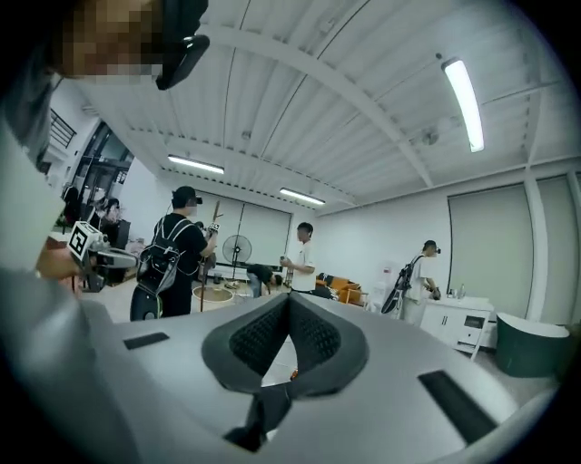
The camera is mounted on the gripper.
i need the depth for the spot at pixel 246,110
Depth: 136.4 centimetres.
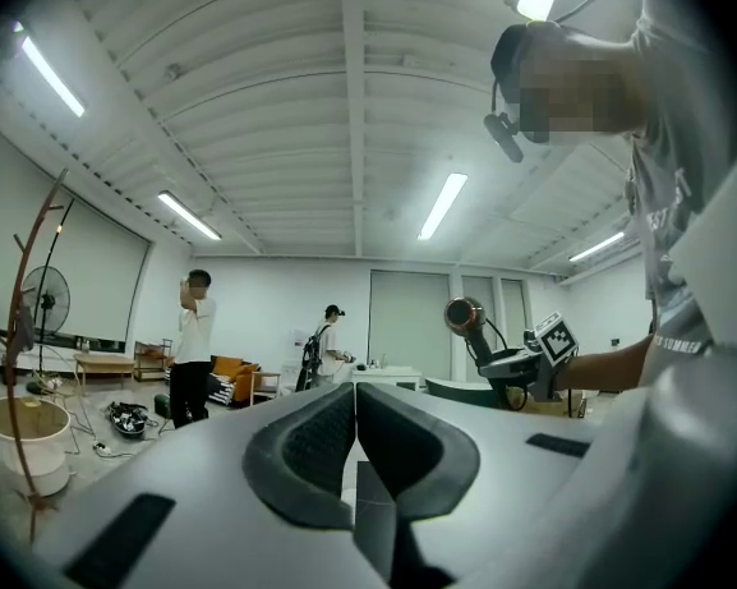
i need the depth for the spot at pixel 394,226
Depth: 273.1 centimetres.
